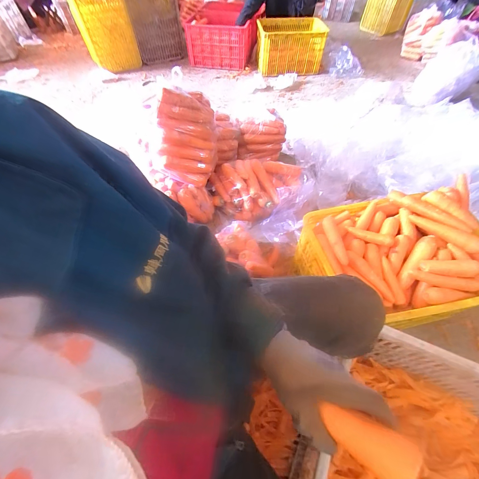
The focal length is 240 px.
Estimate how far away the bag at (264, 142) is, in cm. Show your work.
Edge pixels: (239, 139), (285, 139)
Physical size: about 23.2 cm
Size in pixels = 285 - 239 = 46 px
Distance = focal length * physical size / size in pixels = 240 * 23.2 / 46 = 121.0 cm
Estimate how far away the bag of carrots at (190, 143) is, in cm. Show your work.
Edge pixels: (185, 92), (188, 184)
Physical size: about 36.1 cm
Size in pixels = sqrt((188 - 185)^2 + (184 - 92)^2) = 92 px
Distance = focal length * physical size / size in pixels = 240 * 36.1 / 92 = 94.2 cm
